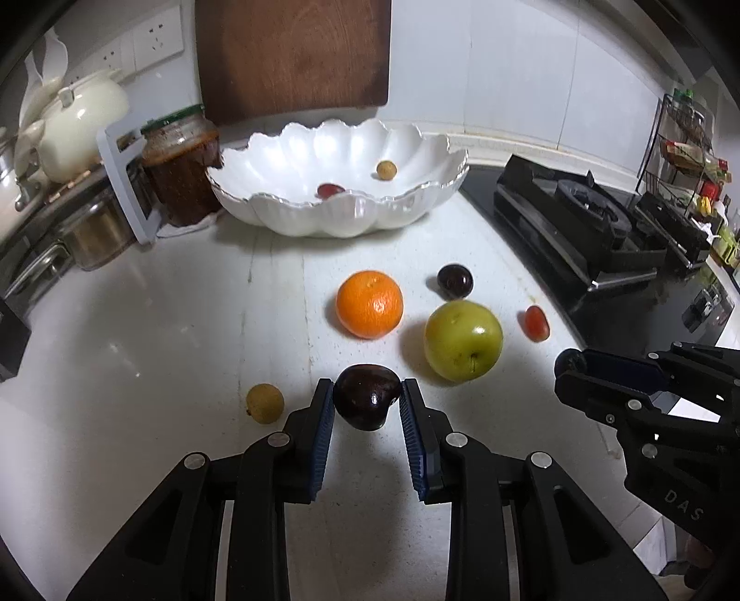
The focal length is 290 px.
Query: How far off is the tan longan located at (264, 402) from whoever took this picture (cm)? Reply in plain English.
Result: The camera is separated from the tan longan located at (264, 402) by 14.5 centimetres.
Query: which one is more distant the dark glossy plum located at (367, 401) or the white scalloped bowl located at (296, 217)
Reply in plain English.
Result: Ranking the dark glossy plum located at (367, 401) and the white scalloped bowl located at (296, 217) by depth, the farther comes out as the white scalloped bowl.
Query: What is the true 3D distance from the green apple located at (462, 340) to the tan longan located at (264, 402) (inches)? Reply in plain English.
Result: Straight-line distance, the green apple located at (462, 340) to the tan longan located at (264, 402): 4.5 inches.
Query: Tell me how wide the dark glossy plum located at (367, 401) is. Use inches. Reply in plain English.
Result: A grasp on the dark glossy plum located at (367, 401) requires a jaw opening of about 1.0 inches.
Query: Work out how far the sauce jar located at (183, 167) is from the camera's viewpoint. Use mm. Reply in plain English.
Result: The sauce jar located at (183, 167) is at a depth of 237 millimetres.
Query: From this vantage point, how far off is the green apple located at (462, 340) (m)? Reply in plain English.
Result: The distance between the lens and the green apple located at (462, 340) is 0.146 metres.
